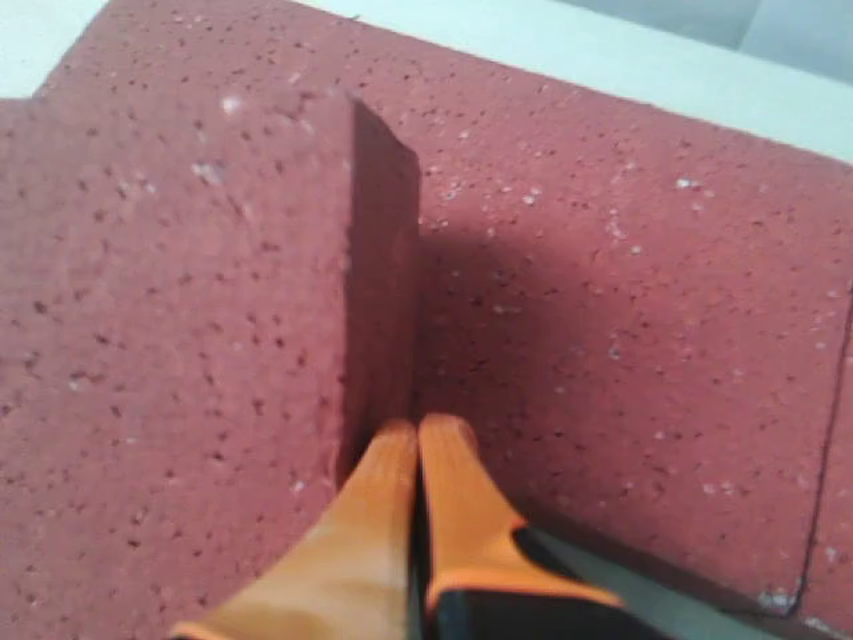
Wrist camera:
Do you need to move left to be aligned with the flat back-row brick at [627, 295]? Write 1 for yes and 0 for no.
0
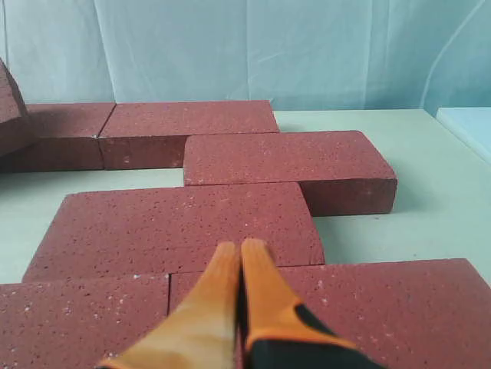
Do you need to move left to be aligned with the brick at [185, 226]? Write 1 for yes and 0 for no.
1
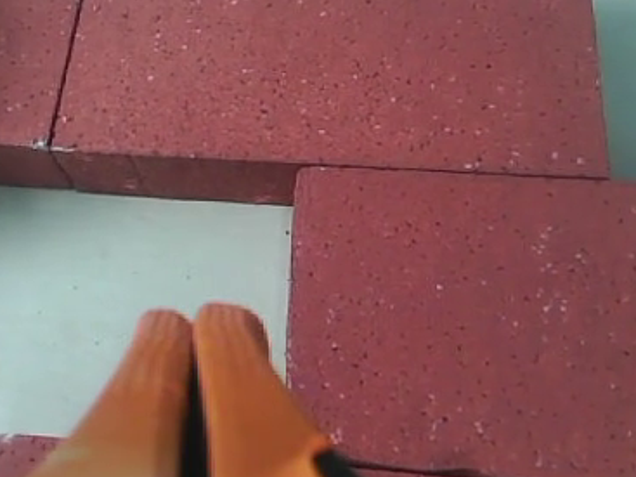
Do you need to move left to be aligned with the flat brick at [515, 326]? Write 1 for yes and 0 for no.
0
